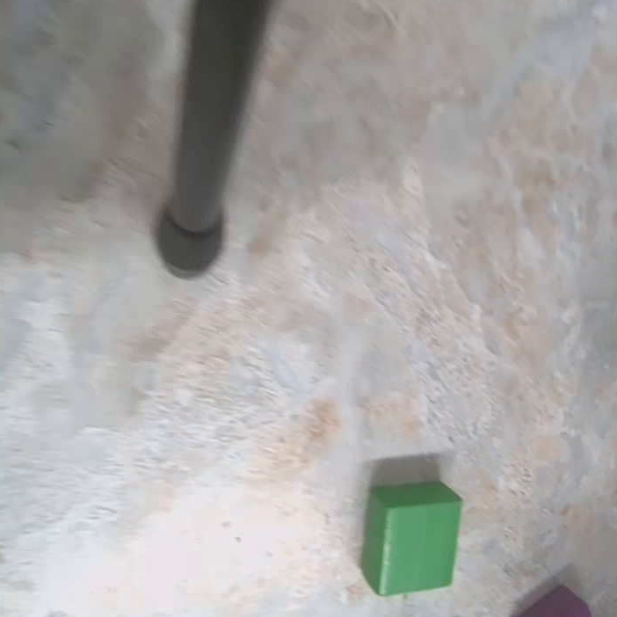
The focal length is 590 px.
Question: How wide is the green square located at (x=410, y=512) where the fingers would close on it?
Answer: Close to 3.1 centimeters.

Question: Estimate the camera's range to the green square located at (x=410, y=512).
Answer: Close to 18.8 centimeters.

